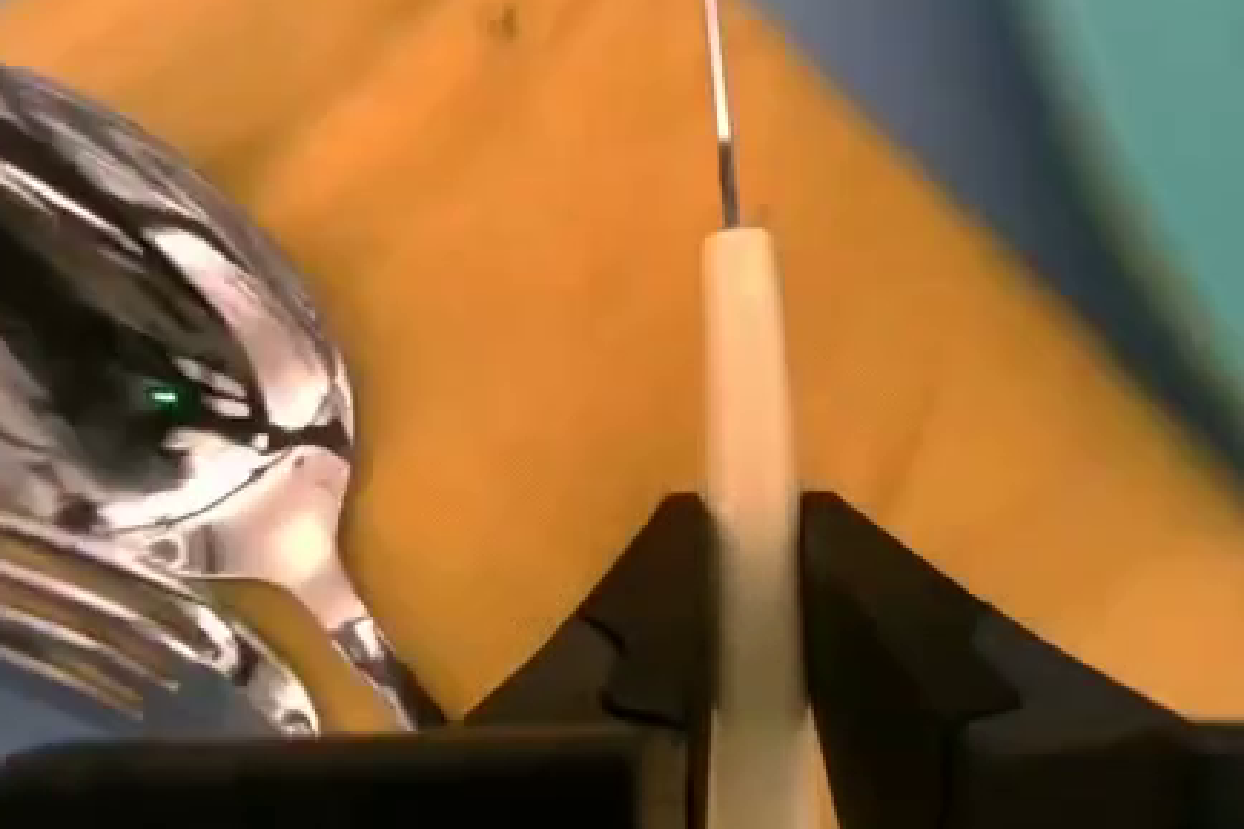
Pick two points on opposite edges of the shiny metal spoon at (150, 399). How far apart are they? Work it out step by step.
Actual span ≈ 3.9 cm
Opposite edges: (43, 518), (280, 257)
Span in the image = √((280 - 43)² + (518 - 257)²) = 353 px
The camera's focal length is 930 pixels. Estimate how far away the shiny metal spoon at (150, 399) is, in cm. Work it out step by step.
Depth = focal length · actual span / span in the image = 930 · 3.9 / 353 = 10.3 cm
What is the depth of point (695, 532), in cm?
9.5
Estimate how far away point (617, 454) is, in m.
0.117
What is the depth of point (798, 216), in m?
0.123
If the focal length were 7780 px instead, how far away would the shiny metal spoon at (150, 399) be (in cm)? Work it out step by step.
Depth = focal length · actual span / span in the image = 7780 · 3.9 / 353 = 86.0 cm
